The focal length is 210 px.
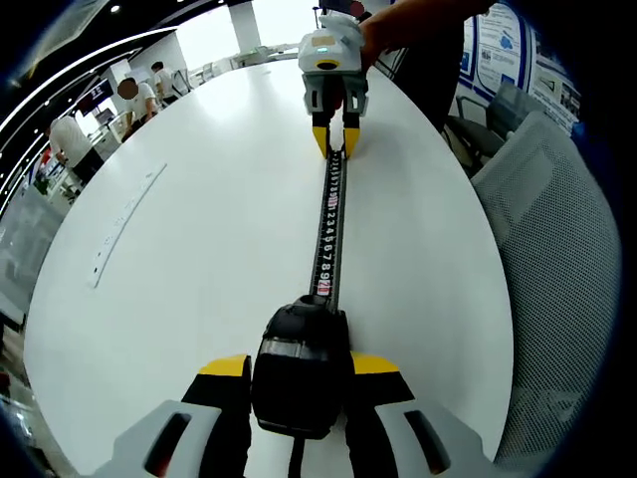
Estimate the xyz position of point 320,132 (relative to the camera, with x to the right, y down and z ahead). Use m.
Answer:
(0.019, -0.165, 0.260)

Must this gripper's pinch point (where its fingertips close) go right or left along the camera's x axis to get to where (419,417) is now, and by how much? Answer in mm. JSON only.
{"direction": "right", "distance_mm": 35}

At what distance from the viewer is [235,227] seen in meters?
0.237

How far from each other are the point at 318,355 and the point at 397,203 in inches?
8.09

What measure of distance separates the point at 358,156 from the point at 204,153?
0.956ft

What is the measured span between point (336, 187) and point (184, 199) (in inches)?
8.97

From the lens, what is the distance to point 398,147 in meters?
0.294

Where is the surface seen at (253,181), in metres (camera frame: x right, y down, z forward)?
(-0.075, -0.098, 0.277)

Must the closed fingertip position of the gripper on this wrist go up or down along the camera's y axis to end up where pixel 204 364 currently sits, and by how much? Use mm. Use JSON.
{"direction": "down", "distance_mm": 45}

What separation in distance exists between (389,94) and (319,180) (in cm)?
48.6

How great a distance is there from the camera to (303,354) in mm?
85

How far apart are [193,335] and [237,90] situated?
891 millimetres

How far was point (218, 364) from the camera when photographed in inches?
3.43

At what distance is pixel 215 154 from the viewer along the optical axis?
340mm

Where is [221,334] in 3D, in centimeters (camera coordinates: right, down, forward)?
(-7.9, 7.5, 17.3)

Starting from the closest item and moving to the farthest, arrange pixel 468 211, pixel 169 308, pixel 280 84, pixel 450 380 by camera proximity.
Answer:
pixel 450 380 → pixel 169 308 → pixel 468 211 → pixel 280 84

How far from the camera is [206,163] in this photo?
0.327 metres

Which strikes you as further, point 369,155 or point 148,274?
point 369,155

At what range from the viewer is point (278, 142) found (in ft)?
1.081

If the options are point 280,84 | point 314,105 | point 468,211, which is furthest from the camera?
point 280,84

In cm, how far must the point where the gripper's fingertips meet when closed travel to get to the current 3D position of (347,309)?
6.8

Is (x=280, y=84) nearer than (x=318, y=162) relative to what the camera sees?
No

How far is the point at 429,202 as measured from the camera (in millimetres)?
227

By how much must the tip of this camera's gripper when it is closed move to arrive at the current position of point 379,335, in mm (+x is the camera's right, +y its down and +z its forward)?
(57, 11, 44)

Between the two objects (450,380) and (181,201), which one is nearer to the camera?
(450,380)

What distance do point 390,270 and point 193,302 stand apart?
19.9cm

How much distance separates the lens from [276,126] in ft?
1.208
